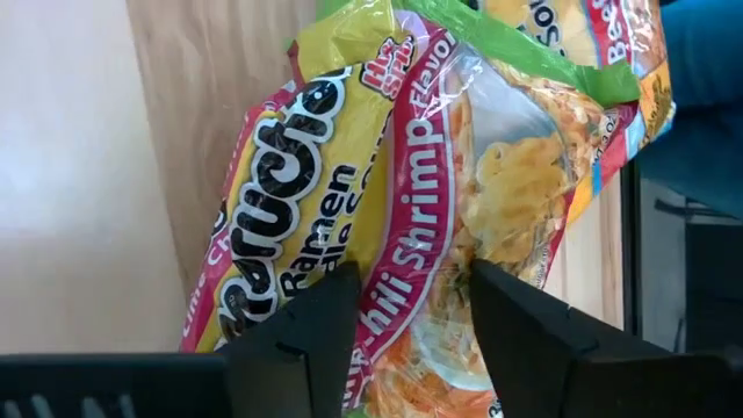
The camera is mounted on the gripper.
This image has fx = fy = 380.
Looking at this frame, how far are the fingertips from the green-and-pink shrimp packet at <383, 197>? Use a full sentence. The gap from the gripper tips to the green-and-pink shrimp packet at <383, 197> is around 2.4 cm.
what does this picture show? a black robot gripper positioned over a packet of shrimp flavored instant ramen on a pale wooden surface.
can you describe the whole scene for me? a black gripper is reaching over a crinkly, shiny packet of maruchan ramen with a yellow, pink and green wrapper. another similar packet is partly visible at the top right, and both are on a light wood-look surface. there's something dark blue at the right edge, with a grey and black area below it.
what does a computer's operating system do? it manages the hardware and lets other programs run on the computer.
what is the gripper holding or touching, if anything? looks like a ramen packet
